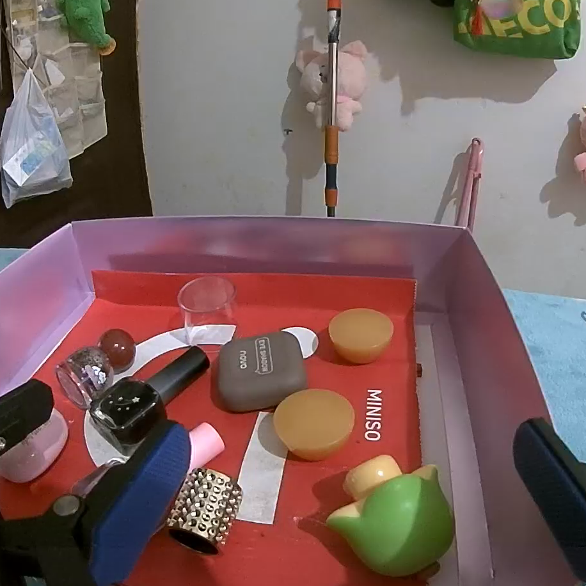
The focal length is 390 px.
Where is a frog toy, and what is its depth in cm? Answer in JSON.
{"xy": [84, 23], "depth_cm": 60.8}
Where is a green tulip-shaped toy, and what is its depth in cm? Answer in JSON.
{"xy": [397, 526], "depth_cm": 11.8}
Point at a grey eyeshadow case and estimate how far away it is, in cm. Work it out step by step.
Position in the image: (261, 370)
Edges: (217, 379), (304, 364)
Apparent size = sqrt((304 - 217)^2 + (379 - 364)^2) = 88 px
True size: about 4.8 cm
Distance = focal length * true size / apparent size = 390 * 4.8 / 88 = 21.3 cm
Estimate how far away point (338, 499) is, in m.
0.158
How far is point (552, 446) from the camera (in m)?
0.086
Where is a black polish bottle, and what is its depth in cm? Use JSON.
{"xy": [130, 407], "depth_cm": 17.0}
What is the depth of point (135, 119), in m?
1.054
